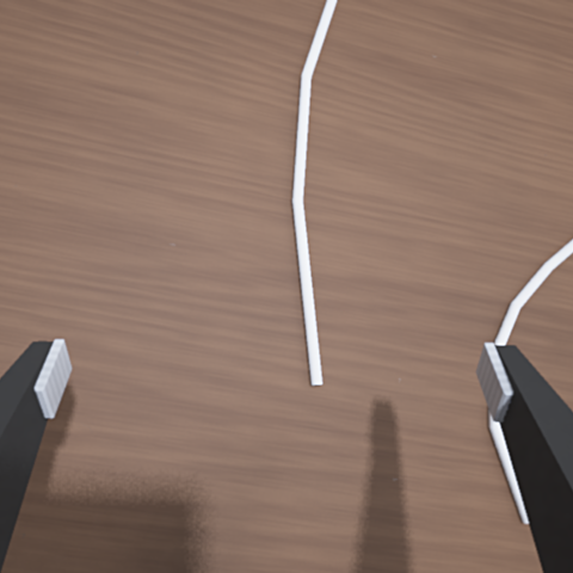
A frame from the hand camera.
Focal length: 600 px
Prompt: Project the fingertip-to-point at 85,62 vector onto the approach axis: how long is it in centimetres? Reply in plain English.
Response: 10.9 cm.

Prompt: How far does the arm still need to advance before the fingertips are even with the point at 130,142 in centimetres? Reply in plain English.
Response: Around 8.9 cm forward.

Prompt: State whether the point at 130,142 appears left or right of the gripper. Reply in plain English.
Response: Left.

